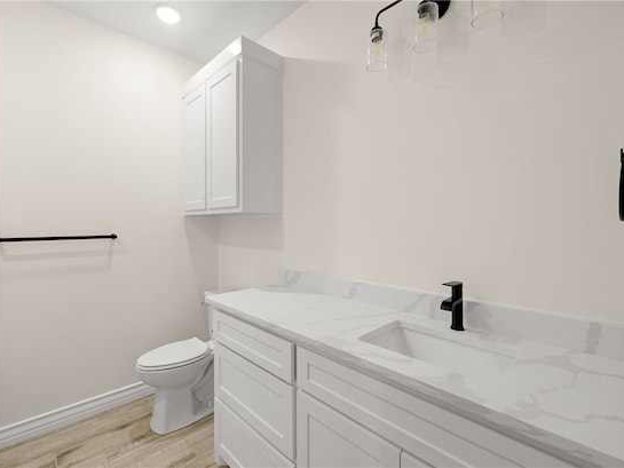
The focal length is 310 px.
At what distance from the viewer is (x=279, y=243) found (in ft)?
6.71

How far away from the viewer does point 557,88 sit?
42.0 inches

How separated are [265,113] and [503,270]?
4.99 ft

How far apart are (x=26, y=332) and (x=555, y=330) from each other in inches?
103

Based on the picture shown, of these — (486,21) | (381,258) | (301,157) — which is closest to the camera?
(486,21)

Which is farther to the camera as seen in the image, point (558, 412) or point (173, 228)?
point (173, 228)

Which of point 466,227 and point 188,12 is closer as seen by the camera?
point 466,227

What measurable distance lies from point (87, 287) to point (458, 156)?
230cm

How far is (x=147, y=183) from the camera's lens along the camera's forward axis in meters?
2.23

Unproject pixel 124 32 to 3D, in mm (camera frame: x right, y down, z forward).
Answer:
(-1328, -1421, 2090)

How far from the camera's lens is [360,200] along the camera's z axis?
1.62 m

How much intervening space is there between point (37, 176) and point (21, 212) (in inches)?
9.0

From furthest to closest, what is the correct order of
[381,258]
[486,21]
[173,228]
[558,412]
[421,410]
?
[173,228] → [381,258] → [486,21] → [421,410] → [558,412]

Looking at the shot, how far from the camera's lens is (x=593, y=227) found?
101 centimetres

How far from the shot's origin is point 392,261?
1.50 m

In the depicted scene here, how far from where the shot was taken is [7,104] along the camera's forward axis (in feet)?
5.44

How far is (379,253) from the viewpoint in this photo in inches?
61.0

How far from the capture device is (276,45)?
2.05 metres

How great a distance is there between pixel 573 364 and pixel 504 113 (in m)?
0.86

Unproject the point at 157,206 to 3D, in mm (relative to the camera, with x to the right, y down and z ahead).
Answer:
(-1190, -211, 2285)

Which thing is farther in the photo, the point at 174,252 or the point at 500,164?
the point at 174,252

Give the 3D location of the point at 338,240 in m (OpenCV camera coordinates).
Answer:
(0.14, 0.04, 1.72)

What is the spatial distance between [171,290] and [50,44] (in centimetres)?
178
